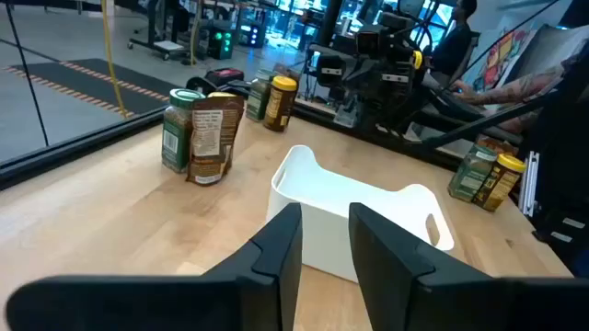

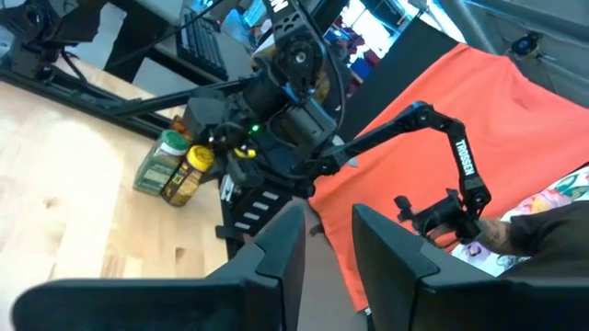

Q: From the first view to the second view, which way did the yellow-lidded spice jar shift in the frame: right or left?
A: left
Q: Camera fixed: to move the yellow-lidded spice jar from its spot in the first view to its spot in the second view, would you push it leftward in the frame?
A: yes
